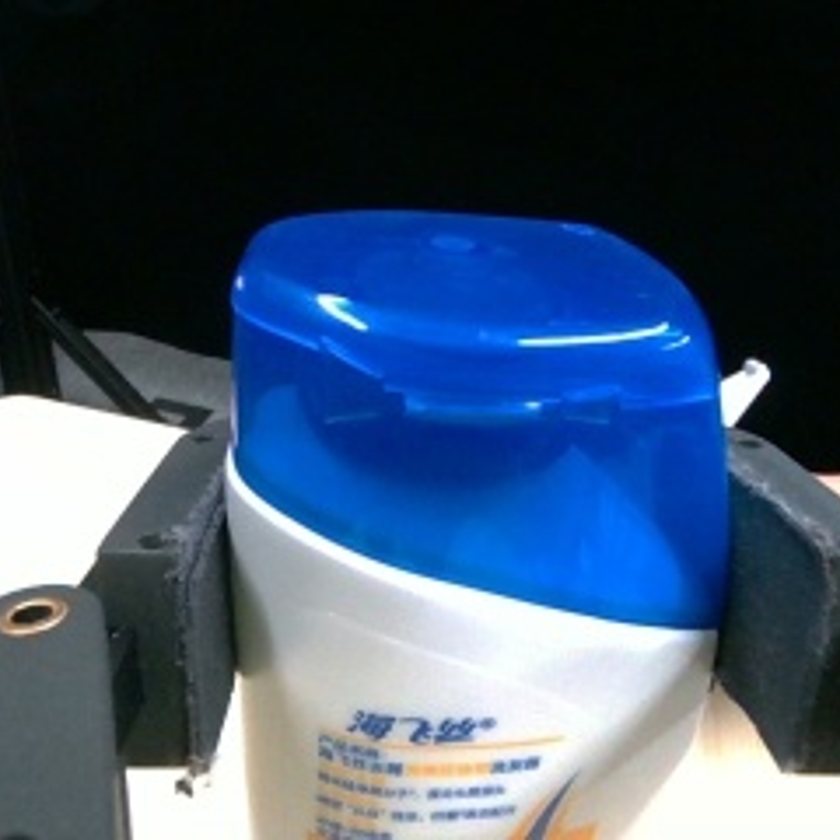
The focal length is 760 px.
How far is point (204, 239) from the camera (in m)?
1.267
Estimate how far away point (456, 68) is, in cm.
100.6
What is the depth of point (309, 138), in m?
1.120
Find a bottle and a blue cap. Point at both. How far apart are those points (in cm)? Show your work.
Bottle: pixel (477, 481), depth ≈ 6.9 cm
Blue cap: pixel (477, 425), depth ≈ 6.7 cm
Gap across the image ≈ 0.5 cm
Depth gap = 6.9 - 6.7 = 0.2 cm
Straight-line distance = √(gap across the image² + depth gap²) = √(0.5² + 0.2²) = 0.5 cm
